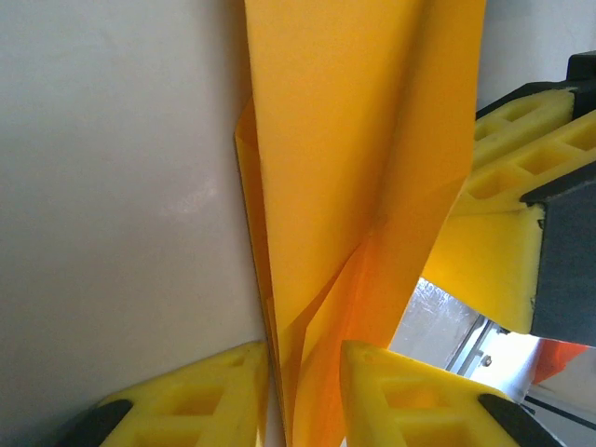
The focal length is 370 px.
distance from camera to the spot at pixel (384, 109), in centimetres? 9.1 cm
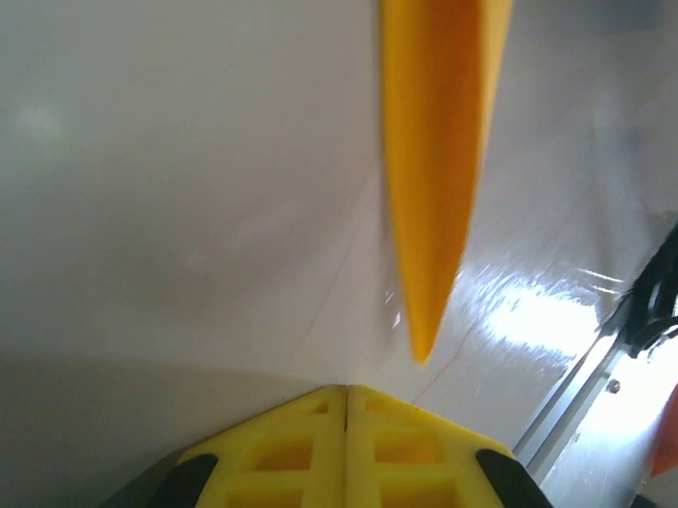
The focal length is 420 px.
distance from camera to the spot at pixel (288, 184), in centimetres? 6.9 cm
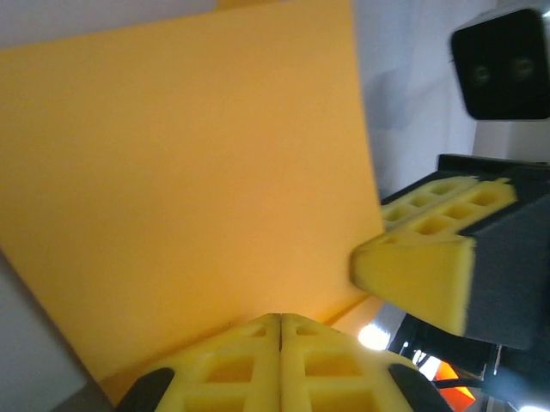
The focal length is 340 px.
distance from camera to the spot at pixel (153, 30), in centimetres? 6.5 cm
